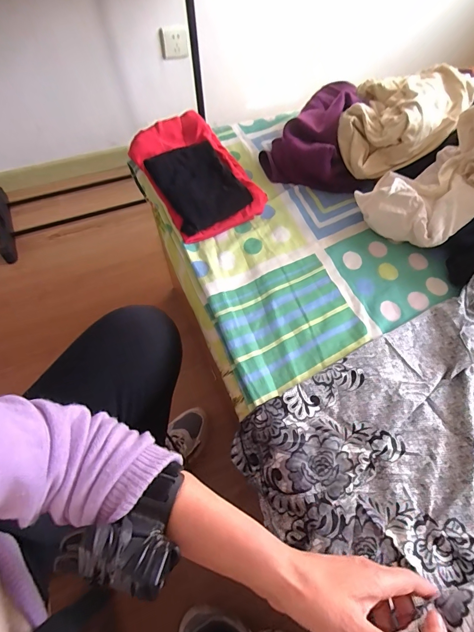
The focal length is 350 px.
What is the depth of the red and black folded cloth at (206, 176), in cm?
67.7
